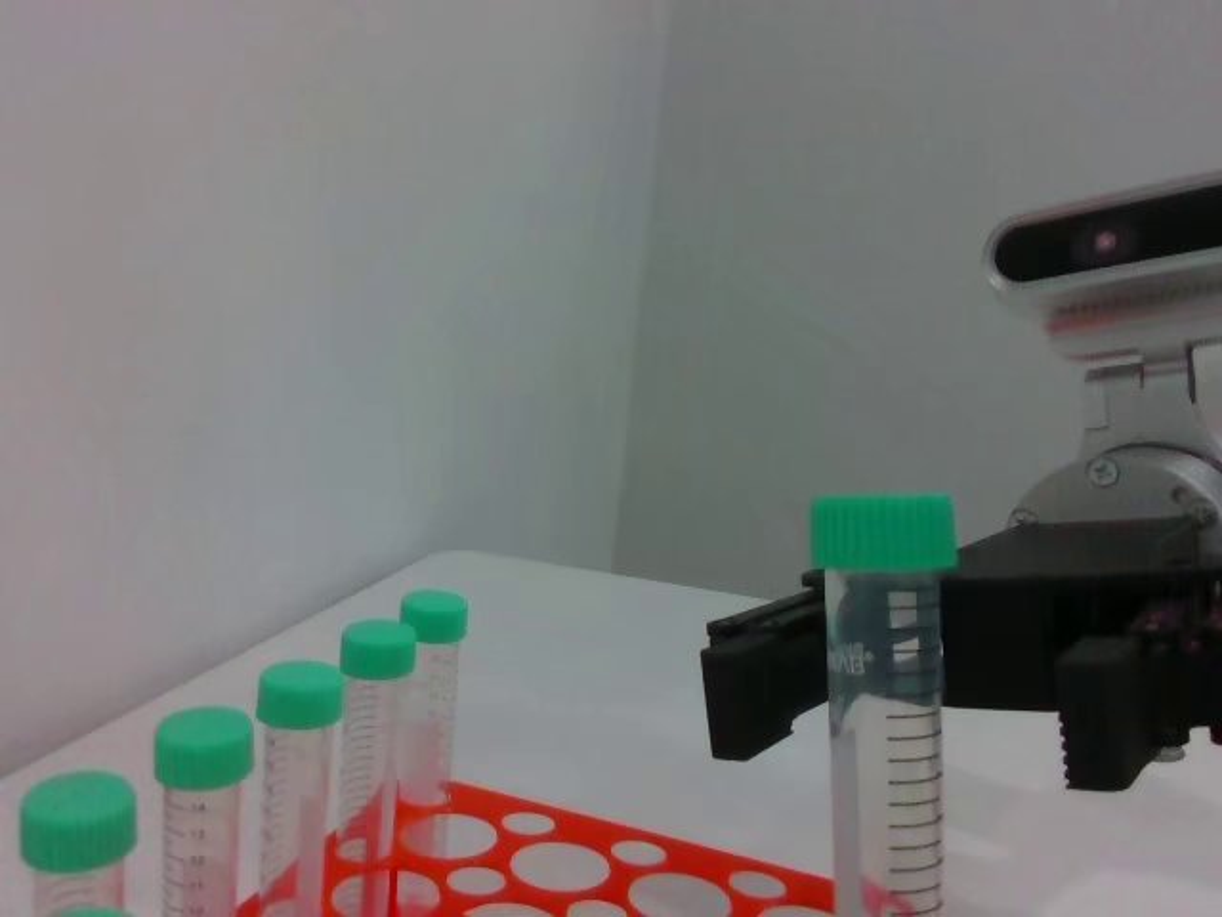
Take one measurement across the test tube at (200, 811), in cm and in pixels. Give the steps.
Physical span ≈ 1.6 cm
Endpoints: (163, 811), (239, 811)
Apparent span = 239 - 163 = 76 px
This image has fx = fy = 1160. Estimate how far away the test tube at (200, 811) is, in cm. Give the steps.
Distance from the camera = focal length * physical span / apparent span = 1160 * 1.6 / 76 = 24.4 cm
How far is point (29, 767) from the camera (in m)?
0.43
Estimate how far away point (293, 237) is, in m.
0.53
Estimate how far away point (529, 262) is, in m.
0.76
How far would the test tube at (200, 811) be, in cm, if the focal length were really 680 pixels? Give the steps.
Distance from the camera = focal length * physical span / apparent span = 680 * 1.6 / 76 = 14.3 cm
